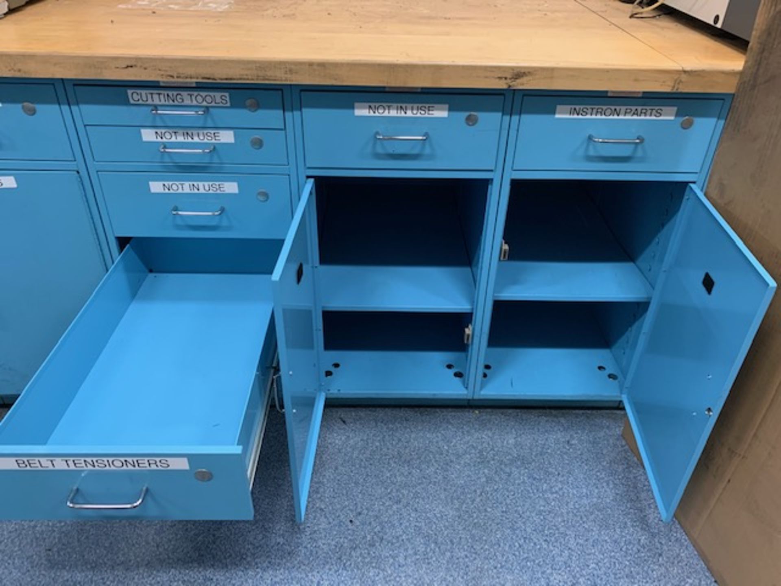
Checking: how far is the drawer label plate seen at <617, 112> from my camera right now, in feet? Number only.
5.1

Checking: how far is the cabinet interior shelf seen at <398, 243> from my camera right now, in feet? Number only.
6.6

Checking: how far is the blue painted steel panel seen at <300, 345> from my camera right now, in feet? Number only.
5.1

Checking: how far is the blue metal shelf seen at <564, 252> from my camera right now, in feet? Number only.
6.4

Checking: how far is point <620, 87> from my camera right now, in feet? Number only.
4.9

Checking: how far is the drawer front panel seen at <181, 107> from my camera right now, in feet? Number only.
5.0

